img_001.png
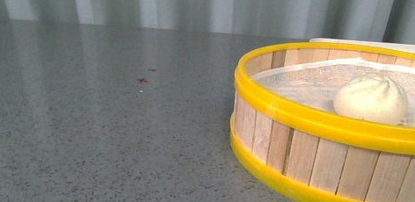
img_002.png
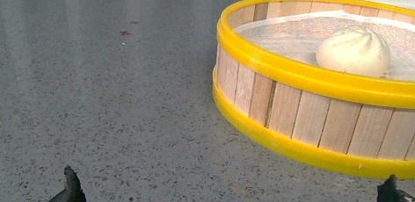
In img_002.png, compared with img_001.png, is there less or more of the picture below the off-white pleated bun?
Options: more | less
more
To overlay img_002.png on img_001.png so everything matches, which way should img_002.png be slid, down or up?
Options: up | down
down
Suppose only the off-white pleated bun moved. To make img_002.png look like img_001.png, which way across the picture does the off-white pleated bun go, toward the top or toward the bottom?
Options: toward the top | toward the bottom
toward the bottom
